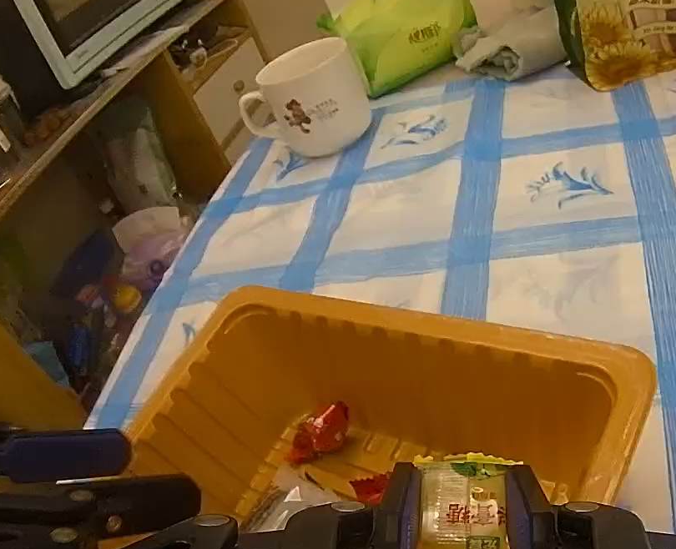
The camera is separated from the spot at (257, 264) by 0.45 m.
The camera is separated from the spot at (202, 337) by 0.31 m.
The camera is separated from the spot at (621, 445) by 0.17 m.
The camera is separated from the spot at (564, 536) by 0.09 m.
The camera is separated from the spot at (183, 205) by 1.18 m.
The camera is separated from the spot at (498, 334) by 0.23 m.
